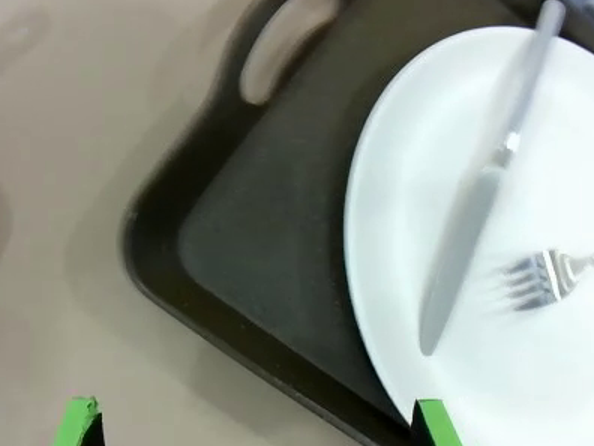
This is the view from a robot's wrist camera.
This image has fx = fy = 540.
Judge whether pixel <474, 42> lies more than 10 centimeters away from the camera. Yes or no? yes
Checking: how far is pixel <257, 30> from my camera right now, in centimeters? 27.2 centimeters
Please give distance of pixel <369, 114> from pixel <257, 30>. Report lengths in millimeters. 73 millimeters
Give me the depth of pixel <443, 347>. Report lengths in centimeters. 25.7 centimeters
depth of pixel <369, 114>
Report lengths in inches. 11.0 inches
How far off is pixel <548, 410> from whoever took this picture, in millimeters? 259 millimeters
